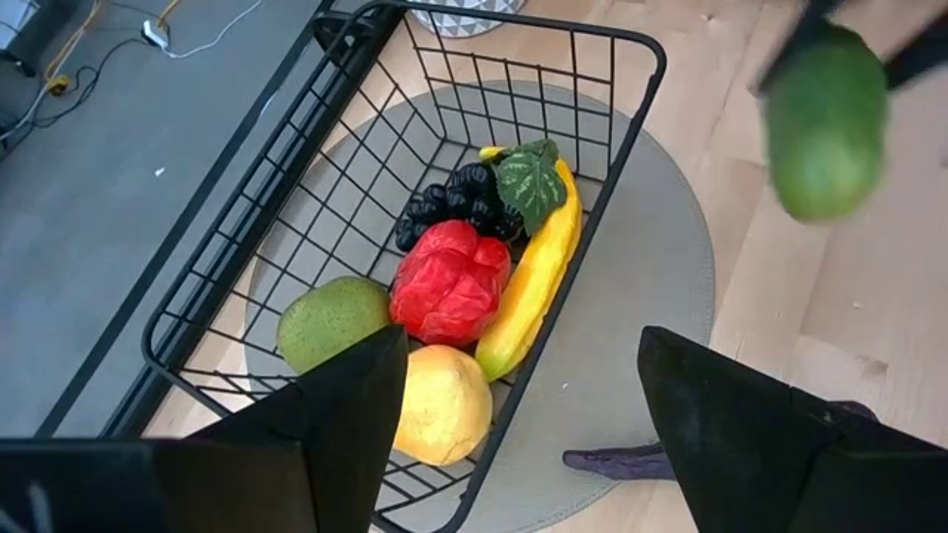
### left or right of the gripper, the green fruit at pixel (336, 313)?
left

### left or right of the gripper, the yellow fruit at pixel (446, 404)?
left

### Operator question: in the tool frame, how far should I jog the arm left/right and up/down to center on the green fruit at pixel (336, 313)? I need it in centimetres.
left: 10.3 / down: 7.8

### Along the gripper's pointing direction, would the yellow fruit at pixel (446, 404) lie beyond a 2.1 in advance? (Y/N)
Y

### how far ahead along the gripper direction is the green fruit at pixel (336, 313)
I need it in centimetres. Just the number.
18.9

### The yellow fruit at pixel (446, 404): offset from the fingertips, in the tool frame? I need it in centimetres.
left: 2.8 / down: 10.3 / forward: 12.5

